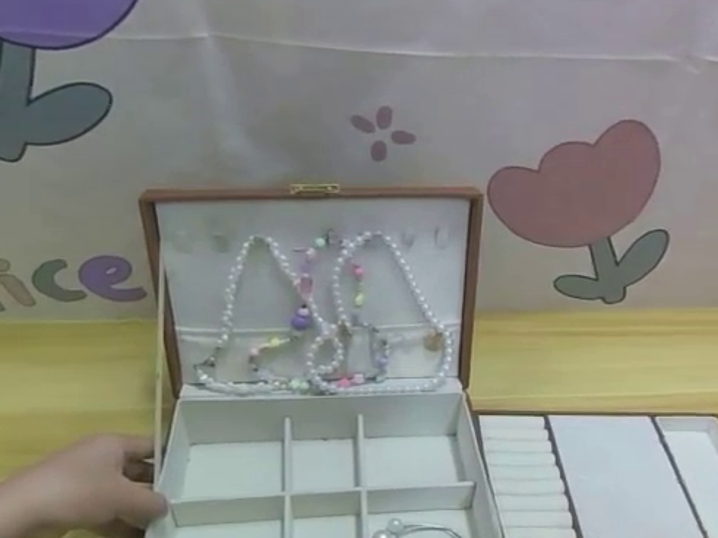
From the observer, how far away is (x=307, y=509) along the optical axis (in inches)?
18.33

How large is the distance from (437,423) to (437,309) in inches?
4.22

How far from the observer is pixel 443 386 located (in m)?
0.528

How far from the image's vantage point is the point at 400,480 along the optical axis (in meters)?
0.505

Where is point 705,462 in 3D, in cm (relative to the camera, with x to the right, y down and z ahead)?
(27.7, 17.1, 51.1)

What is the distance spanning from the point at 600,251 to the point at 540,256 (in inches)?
2.30

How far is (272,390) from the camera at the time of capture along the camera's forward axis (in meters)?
0.519

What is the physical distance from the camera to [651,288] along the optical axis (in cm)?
69.5

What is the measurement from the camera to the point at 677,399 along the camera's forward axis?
58.1 cm

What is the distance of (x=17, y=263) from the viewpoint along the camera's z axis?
62.7 centimetres

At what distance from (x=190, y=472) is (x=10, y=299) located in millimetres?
285

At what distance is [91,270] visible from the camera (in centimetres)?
64.1

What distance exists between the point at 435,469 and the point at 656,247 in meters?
0.332

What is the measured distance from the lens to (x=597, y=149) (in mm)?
576

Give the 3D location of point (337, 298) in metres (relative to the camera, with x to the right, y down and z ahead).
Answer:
(-0.015, 0.026, 0.510)

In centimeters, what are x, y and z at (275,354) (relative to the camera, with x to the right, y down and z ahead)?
(-6.4, 7.4, 52.1)
